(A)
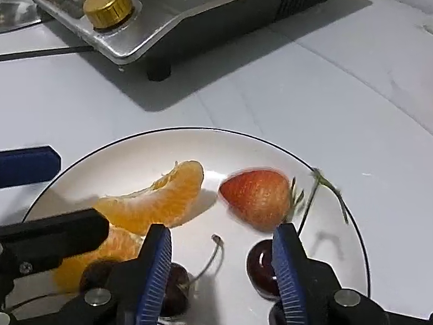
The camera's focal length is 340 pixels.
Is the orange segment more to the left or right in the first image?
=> left
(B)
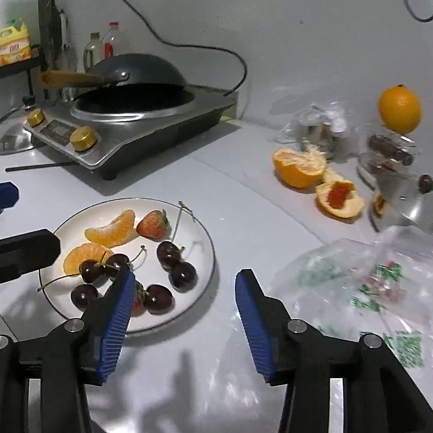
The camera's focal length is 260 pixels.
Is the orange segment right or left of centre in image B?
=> left
